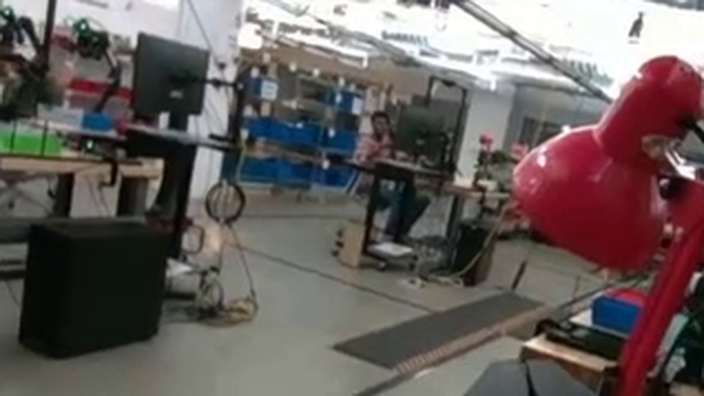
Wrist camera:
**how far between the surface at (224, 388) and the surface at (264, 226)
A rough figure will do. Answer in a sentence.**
The estimated distance from the surface at (264, 226) to the surface at (224, 388) is 3.1 meters.

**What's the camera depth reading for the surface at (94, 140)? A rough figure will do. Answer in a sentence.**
In camera coordinates, the surface at (94, 140) has a depth of 4.1 meters.

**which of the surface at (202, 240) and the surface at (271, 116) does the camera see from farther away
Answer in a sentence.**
Out of the surface at (202, 240) and the surface at (271, 116), the one further from the camera is the surface at (271, 116).

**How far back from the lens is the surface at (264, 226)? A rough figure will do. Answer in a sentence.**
The surface at (264, 226) lies at roughly 6.5 meters from the camera.

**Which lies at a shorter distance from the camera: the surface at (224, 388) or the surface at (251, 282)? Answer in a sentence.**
Of the surface at (224, 388) and the surface at (251, 282), the shallower in depth is the surface at (224, 388).

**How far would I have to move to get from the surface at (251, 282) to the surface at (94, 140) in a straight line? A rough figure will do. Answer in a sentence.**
The vector from the surface at (251, 282) to the surface at (94, 140) has a length of 1.7 meters.

